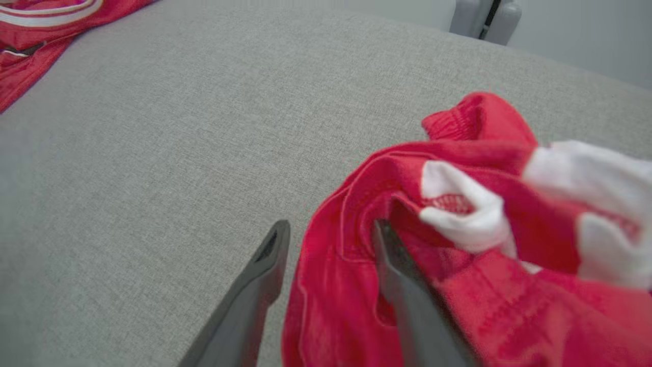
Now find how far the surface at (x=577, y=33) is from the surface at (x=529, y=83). 0.395 metres
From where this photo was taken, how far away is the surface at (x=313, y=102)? 0.200 metres
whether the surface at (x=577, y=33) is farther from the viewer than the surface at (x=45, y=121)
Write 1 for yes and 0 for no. 1
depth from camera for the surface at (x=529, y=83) 0.194 metres
